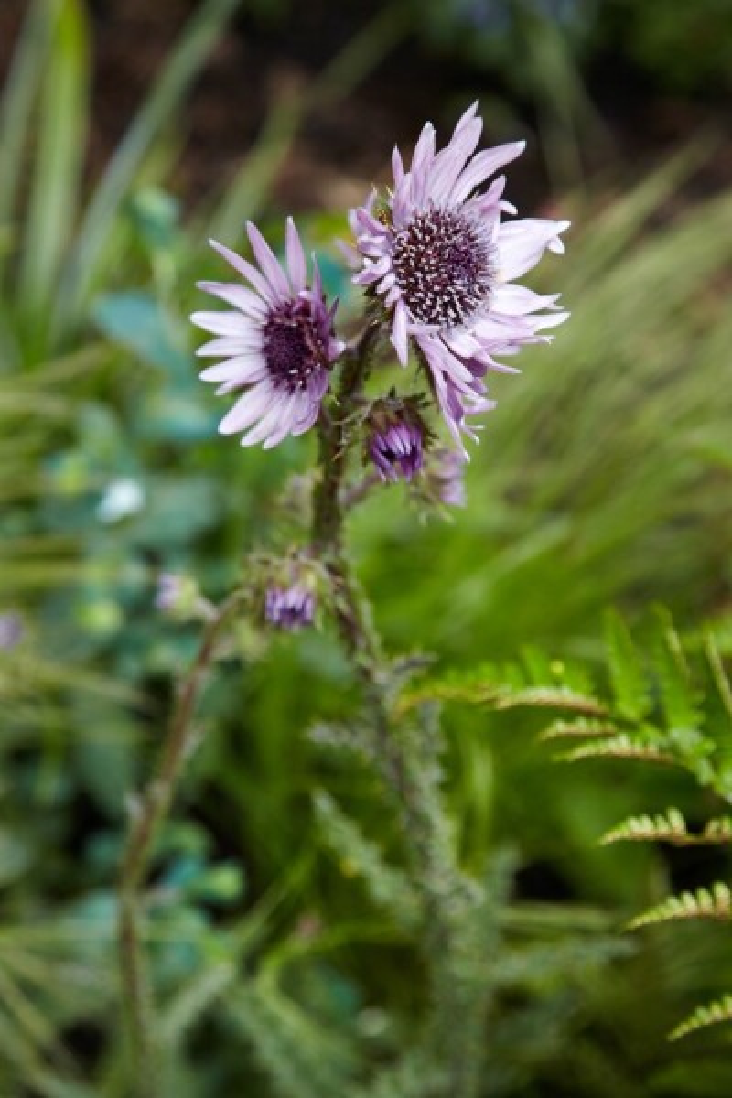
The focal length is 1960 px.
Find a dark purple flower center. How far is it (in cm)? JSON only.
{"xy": [443, 266], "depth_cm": 39.8}
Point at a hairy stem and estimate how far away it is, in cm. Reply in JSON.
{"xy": [143, 853], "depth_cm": 48.8}
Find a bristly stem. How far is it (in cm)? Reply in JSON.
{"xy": [401, 758], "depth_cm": 46.5}
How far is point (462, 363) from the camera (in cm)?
39.6
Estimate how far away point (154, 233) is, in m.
0.650
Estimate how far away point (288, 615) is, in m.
0.425
